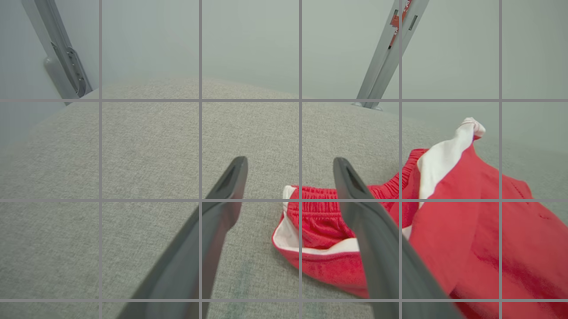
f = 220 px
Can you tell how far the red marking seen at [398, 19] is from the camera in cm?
54.2cm.
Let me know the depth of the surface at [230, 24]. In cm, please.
60.7cm.
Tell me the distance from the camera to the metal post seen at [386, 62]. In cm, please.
61.1cm.
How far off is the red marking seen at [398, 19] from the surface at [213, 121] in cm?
55.2cm.
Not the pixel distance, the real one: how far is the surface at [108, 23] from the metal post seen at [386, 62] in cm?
85.7cm.
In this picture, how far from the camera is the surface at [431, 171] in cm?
17.5cm.
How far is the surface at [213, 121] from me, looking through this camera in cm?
28.3cm.
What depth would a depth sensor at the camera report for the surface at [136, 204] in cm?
18.4cm.
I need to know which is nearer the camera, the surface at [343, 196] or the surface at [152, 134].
The surface at [343, 196].
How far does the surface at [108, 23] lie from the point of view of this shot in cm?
65.3cm.
